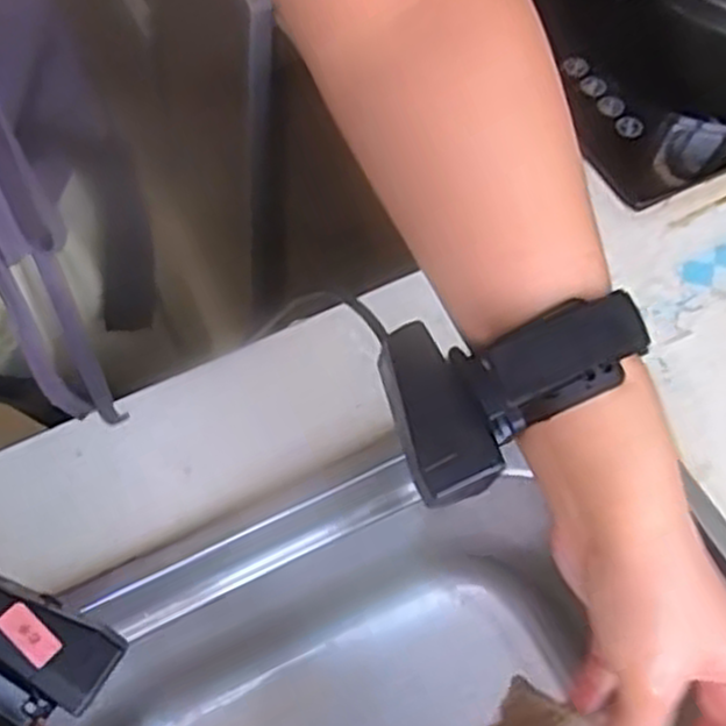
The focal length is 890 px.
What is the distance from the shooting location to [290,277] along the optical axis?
3.729 feet

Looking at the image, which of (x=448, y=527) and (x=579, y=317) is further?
(x=448, y=527)

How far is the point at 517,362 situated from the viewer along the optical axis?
334mm

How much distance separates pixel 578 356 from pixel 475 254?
55 millimetres

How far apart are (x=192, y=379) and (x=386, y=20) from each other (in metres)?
0.241

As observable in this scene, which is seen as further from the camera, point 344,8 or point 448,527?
point 448,527

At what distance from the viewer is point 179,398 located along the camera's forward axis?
1.618ft

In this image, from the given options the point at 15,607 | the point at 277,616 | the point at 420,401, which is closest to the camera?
the point at 15,607

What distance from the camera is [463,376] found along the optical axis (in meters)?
0.357

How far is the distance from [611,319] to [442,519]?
0.279 m

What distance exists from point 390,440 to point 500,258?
179mm

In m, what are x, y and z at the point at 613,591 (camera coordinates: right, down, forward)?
(0.091, 0.085, 0.339)

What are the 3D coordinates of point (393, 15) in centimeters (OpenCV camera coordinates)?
(0.9, -12.1, 32.5)

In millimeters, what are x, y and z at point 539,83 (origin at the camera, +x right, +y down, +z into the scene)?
(63, -102, 347)

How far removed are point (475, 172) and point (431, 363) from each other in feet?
0.245

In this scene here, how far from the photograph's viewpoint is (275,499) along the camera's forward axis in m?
0.486

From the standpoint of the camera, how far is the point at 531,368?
1.098ft

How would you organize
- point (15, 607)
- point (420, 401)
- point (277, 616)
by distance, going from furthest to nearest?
point (277, 616), point (420, 401), point (15, 607)

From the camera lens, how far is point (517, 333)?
1.112ft

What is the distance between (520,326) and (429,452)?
0.058 metres

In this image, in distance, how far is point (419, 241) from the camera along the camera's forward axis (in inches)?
14.58

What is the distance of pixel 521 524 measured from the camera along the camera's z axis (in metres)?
0.602

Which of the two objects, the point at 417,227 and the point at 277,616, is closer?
the point at 417,227
